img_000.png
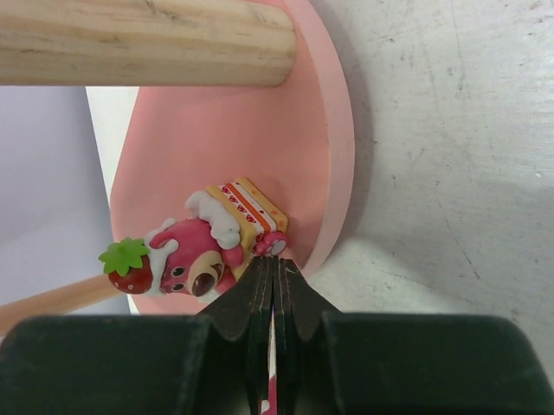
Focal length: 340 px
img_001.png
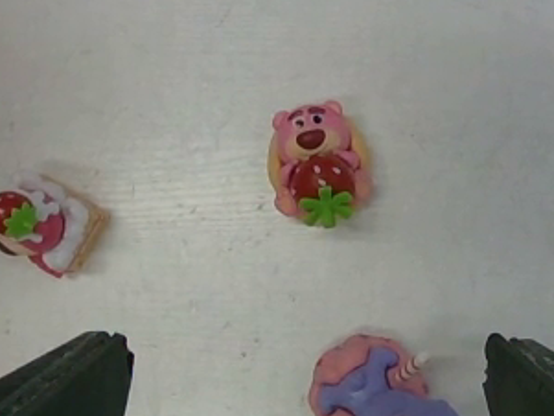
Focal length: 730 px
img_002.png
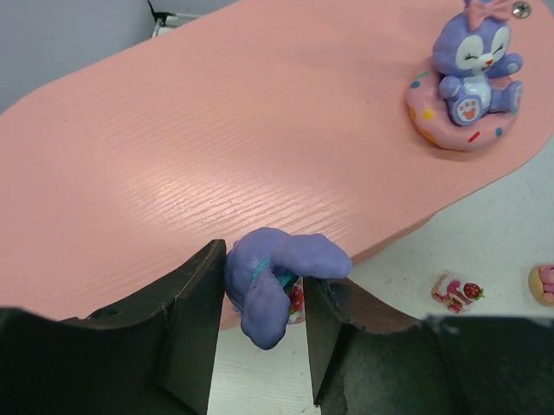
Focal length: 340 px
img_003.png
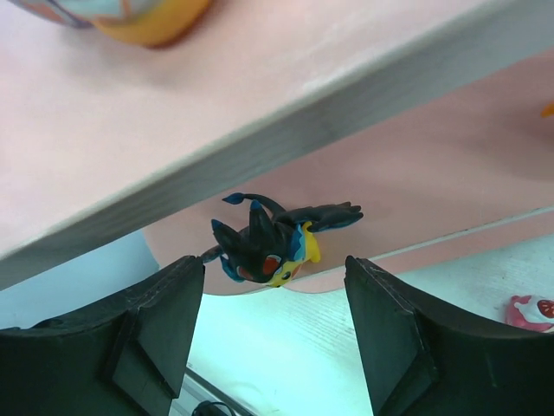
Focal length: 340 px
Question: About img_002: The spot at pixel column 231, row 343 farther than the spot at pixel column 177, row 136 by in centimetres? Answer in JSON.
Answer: {"estimate_cm": 30.8}

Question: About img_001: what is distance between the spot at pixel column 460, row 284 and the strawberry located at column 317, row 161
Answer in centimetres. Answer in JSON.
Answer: {"estimate_cm": 10.6}

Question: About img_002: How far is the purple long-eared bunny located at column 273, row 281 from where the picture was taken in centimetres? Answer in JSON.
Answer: {"estimate_cm": 11.3}

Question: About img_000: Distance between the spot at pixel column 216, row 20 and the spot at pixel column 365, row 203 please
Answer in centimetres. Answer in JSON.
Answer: {"estimate_cm": 9.6}

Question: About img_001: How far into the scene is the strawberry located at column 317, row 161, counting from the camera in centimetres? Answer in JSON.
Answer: {"estimate_cm": 34.0}

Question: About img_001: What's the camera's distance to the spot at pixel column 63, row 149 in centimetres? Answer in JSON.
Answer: {"estimate_cm": 40.9}

